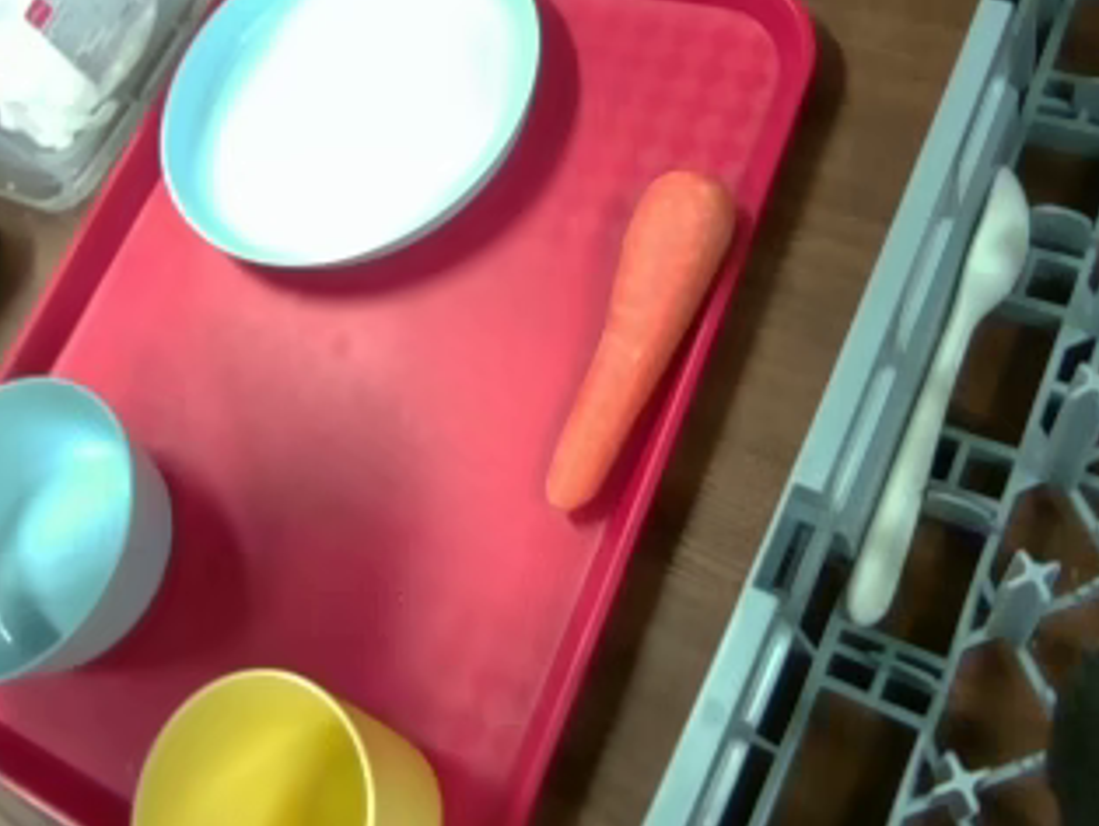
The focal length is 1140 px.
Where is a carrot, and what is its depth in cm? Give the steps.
Location: (680, 222)
Endpoints: (553, 505), (705, 178)
Span in the image = sqrt((705 - 553)^2 + (505 - 178)^2) = 361 px
True span ≈ 12.9 cm
Distance from the camera = focal length * true span / span in the image = 1140 * 12.9 / 361 = 40.7 cm
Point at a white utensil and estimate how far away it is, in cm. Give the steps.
Location: (999, 239)
Endpoints: (863, 625), (1020, 187)
Span in the image = sqrt((1020 - 863)^2 + (625 - 187)^2) = 465 px
True span ≈ 15.0 cm
Distance from the camera = focal length * true span / span in the image = 1140 * 15.0 / 465 = 36.8 cm
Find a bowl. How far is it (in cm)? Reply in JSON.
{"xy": [26, 516], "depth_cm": 46.8}
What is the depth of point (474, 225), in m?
0.477
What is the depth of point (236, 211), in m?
0.515
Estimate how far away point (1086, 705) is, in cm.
9.0
